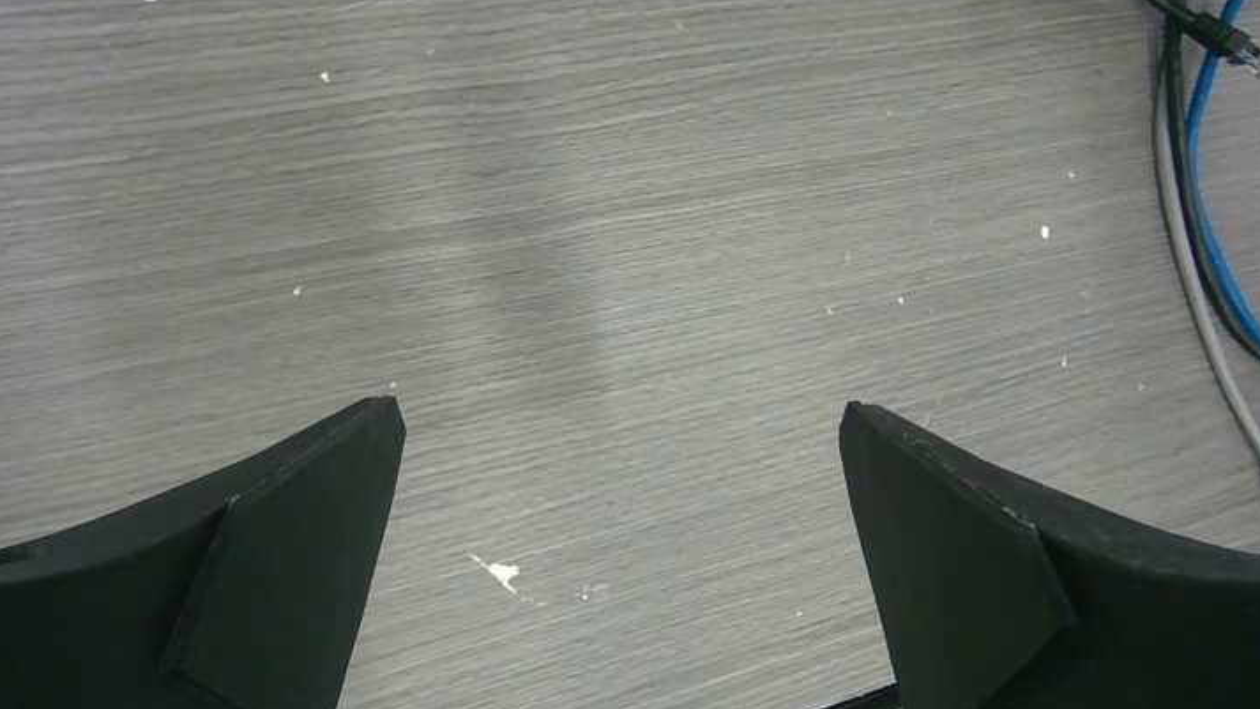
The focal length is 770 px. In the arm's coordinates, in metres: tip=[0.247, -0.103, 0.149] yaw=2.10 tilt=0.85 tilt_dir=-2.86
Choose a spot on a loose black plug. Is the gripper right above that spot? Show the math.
Loose black plug: pixel (1248, 59)
Going straight down, the gripper lands at: (519, 350)
Offset right in the picture ≈ 0.331 m
Offset up in the picture ≈ 0.128 m
Picture right, in the arm's axes = (cos(yaw), sin(yaw)) = (cos(2.10), sin(2.10)) = (-0.505, 0.863)
Picture up, in the arm's axes = (-sin(yaw), cos(yaw)) = (-0.863, -0.505)
Move = offset right × picture right + offset up × picture up = 0.331 × (-0.505, 0.863) + 0.128 × (-0.863, -0.505) = (-0.278, 0.221) m
New position = tip + move = (0.247, -0.103) + (-0.278, 0.221) = (-0.031, 0.118) m
Length of the move = √((-0.278)² + 0.221²) = 0.355 m
Lined up (within 0.02 m)? 0.355 ≥ 0.02, so no
